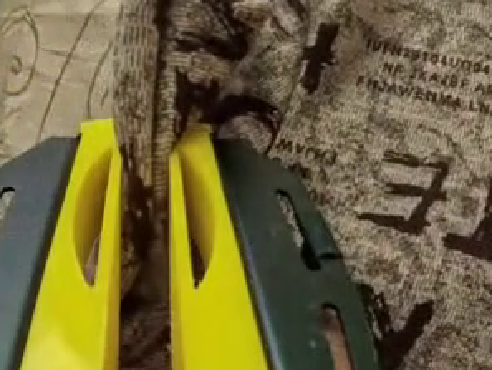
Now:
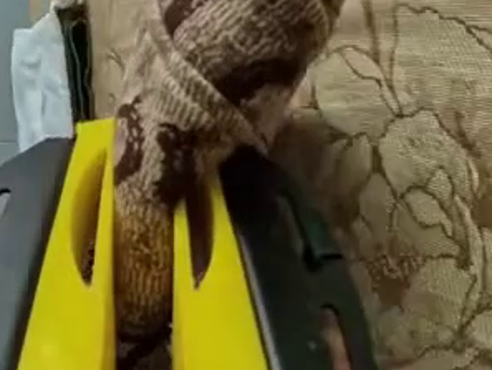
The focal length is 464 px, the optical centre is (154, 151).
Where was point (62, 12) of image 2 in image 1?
out of view
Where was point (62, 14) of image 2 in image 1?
out of view
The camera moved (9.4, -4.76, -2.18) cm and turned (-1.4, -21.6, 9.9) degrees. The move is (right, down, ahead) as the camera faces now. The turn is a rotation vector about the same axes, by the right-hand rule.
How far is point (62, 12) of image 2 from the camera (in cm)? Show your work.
Match in image 1: out of view, so can't triangulate
Estimated depth ~ 78.0 cm
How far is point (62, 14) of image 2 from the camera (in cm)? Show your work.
Match in image 1: out of view, so can't triangulate
Estimated depth ~ 77.9 cm
